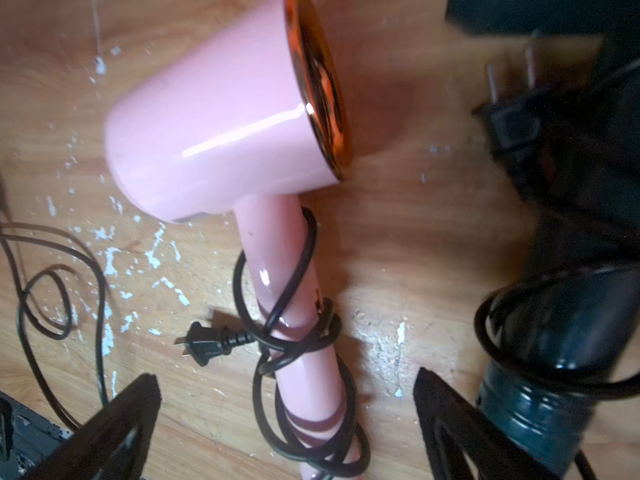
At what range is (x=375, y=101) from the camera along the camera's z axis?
15.1 centimetres

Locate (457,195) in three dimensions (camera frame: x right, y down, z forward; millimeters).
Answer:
(68, -21, 146)

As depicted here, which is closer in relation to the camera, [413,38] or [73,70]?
[413,38]

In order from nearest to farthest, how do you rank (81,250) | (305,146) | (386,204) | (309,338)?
1. (305,146)
2. (309,338)
3. (386,204)
4. (81,250)

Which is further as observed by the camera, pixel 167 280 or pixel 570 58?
pixel 167 280

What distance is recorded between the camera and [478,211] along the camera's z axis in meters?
0.144

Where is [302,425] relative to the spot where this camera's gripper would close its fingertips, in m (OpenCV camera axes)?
(0.001, 0.039, 0.042)

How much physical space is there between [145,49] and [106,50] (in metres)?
0.045

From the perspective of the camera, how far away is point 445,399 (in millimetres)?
86

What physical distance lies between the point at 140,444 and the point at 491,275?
16.2 cm

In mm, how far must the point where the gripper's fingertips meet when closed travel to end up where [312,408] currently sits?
51

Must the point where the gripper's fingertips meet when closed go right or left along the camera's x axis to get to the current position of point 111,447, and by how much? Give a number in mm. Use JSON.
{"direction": "left", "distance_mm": 44}

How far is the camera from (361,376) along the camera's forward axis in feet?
0.558

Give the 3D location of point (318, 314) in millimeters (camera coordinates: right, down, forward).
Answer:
(-2, 35, 136)

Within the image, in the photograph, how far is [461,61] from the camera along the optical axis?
139 millimetres

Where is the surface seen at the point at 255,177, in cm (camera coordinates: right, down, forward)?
(-2.8, -2.5, 11.1)

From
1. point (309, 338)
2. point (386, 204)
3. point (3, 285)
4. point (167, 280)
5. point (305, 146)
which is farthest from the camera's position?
point (3, 285)

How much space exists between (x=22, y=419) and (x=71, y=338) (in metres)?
0.166

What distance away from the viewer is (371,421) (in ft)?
0.563

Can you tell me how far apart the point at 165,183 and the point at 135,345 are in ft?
0.591

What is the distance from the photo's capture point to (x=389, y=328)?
0.163m

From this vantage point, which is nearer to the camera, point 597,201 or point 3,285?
point 597,201

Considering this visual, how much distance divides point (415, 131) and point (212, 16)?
0.153 metres

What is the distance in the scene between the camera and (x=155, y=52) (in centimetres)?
18.7

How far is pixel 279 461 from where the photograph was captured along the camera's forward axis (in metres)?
0.194

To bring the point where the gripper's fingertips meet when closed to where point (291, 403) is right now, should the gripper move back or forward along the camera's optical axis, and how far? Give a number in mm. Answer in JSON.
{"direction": "forward", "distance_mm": 42}

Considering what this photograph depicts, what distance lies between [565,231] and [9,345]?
20.30 inches
